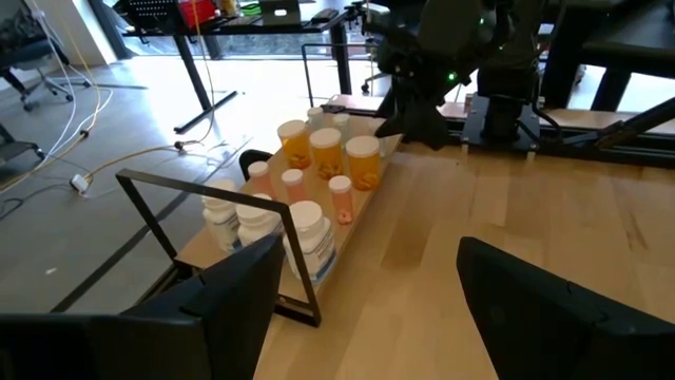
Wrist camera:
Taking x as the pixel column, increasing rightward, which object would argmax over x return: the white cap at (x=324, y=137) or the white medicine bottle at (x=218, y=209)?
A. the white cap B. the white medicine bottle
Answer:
A
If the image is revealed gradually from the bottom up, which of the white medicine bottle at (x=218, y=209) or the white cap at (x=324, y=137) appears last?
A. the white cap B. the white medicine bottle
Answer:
A
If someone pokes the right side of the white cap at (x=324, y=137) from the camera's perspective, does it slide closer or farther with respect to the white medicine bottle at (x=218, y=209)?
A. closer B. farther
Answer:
A
